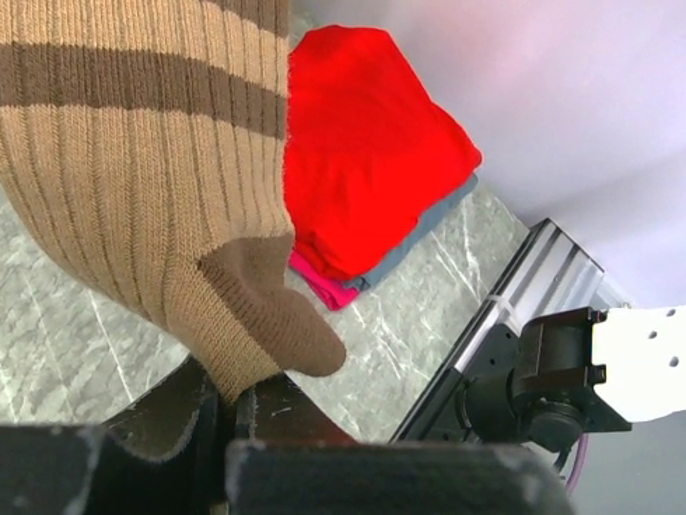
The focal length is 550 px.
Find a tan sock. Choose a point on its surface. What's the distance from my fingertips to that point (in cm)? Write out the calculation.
Where the fingertips would meet: pixel (240, 334), depth ≈ 14.9 cm
Tan sock: pixel (129, 48), depth ≈ 9.6 cm
Ahead = object depth - fingertip depth = 9.6 - 14.9 = -5.3 cm
Right of the fingertips ≈ -1.7 cm
Down from the fingertips ≈ -5.7 cm
Distance = sqrt(ahead^2 + right^2 + down^2) = sqrt((-5.3)^2 + (-1.7)^2 + (-5.7)^2) = 8.0 cm
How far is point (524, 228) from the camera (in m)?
0.64
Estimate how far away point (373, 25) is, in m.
0.65
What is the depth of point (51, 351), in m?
0.39
